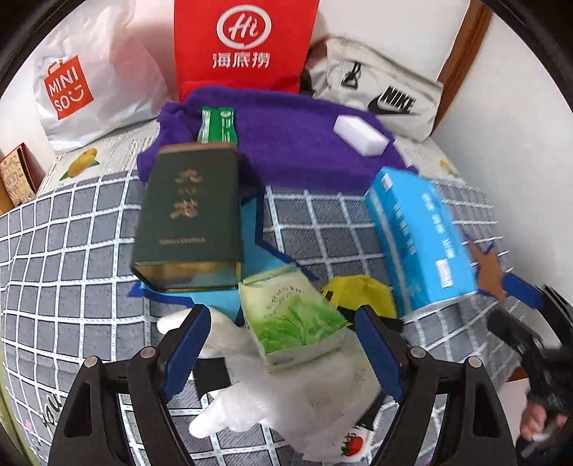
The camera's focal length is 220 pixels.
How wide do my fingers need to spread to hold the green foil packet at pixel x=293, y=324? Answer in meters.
about 0.05 m

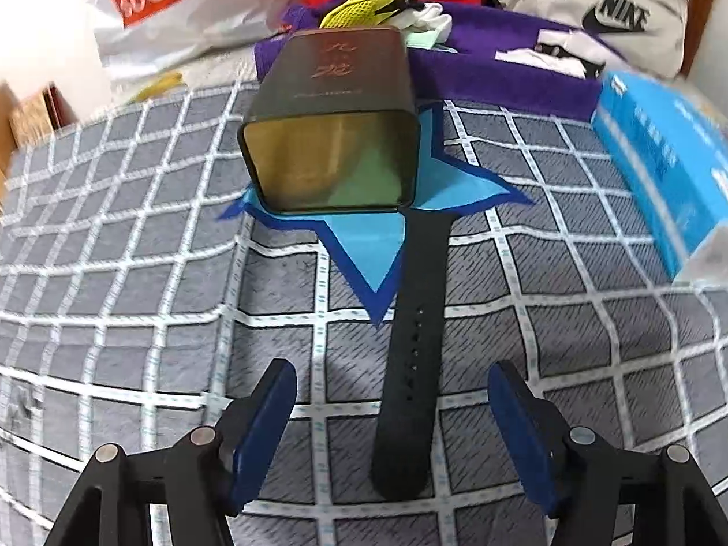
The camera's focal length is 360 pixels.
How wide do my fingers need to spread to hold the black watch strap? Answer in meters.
about 0.02 m

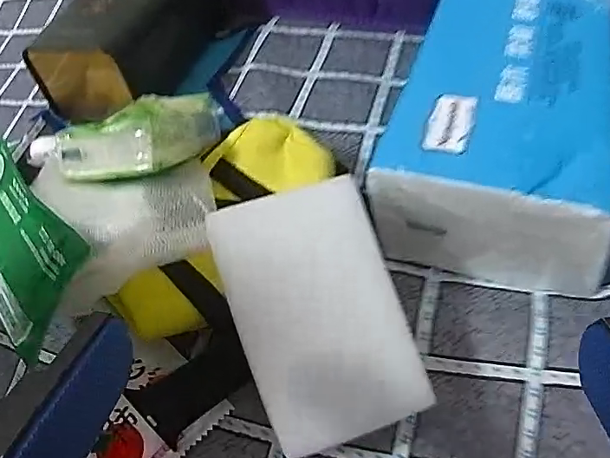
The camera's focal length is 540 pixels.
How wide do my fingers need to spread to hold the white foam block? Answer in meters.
about 0.05 m

